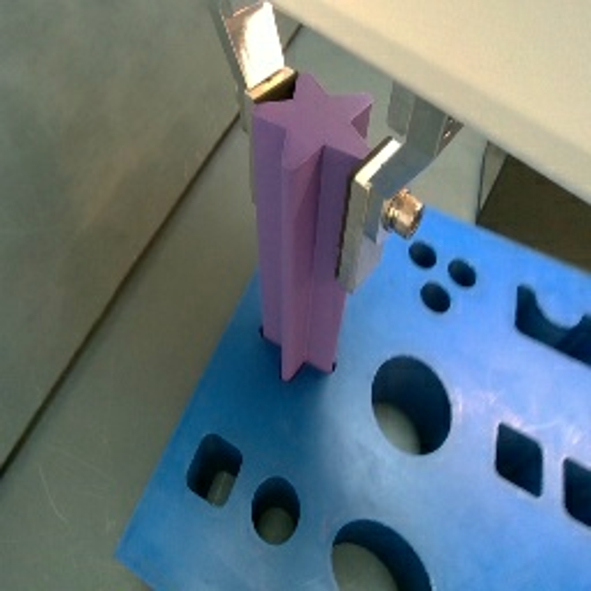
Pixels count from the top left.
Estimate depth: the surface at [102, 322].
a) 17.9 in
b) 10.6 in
b) 10.6 in
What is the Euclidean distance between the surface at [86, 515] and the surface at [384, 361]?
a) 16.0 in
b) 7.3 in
b) 7.3 in
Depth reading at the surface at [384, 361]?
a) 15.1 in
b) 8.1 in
b) 8.1 in
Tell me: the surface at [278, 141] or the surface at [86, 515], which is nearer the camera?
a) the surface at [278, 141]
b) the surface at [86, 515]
a) the surface at [278, 141]
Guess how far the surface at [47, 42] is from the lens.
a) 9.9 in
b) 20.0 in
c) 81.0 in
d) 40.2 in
a) 9.9 in
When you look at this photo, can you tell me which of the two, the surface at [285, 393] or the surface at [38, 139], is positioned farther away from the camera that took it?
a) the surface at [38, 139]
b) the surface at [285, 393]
a) the surface at [38, 139]
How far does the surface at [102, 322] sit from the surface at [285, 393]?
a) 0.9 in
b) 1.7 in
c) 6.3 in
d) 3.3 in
c) 6.3 in
